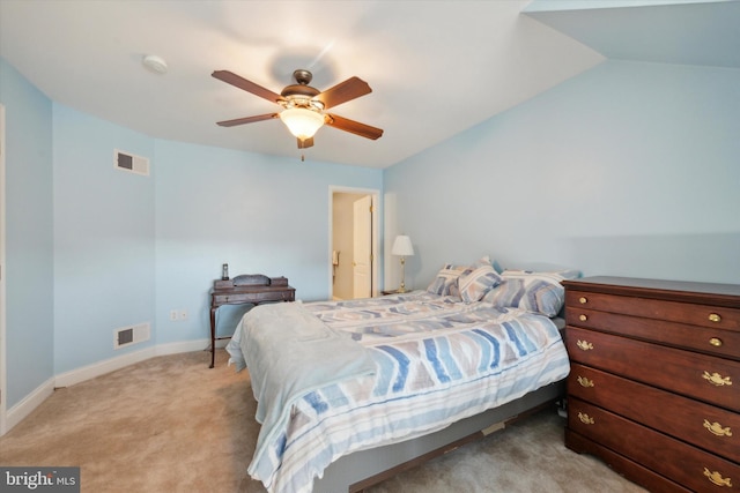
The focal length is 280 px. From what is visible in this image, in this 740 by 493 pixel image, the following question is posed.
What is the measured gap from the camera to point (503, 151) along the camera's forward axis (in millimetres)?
2779

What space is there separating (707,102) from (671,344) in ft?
4.67

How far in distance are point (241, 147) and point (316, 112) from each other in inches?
86.3

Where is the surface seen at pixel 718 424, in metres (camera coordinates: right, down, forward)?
(1.49, 0.76, 1.20)

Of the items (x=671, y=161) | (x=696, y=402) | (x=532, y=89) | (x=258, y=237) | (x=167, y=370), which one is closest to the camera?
(x=696, y=402)

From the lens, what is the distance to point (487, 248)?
2969 mm

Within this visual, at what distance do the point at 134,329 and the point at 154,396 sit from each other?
1134mm

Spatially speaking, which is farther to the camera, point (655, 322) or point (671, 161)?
point (671, 161)

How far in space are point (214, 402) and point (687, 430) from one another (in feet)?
9.59

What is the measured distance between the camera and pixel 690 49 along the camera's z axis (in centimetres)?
153

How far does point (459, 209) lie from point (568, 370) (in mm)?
1992

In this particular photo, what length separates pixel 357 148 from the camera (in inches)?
144

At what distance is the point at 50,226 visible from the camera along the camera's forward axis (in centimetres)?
249

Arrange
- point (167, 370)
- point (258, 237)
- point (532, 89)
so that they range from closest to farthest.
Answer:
point (532, 89), point (167, 370), point (258, 237)

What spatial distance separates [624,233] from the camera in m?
1.95

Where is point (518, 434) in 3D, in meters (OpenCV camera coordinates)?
(1.00, 1.27, 1.90)

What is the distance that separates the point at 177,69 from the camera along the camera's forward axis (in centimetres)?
202

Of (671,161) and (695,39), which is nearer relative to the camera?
(695,39)

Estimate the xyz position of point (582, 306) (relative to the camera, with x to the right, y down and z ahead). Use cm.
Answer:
(125, 36, 166)

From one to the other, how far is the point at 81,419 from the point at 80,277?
1352mm

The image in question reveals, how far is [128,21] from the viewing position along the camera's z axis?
5.20 feet

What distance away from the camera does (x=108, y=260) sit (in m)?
2.92

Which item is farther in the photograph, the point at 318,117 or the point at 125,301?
the point at 125,301
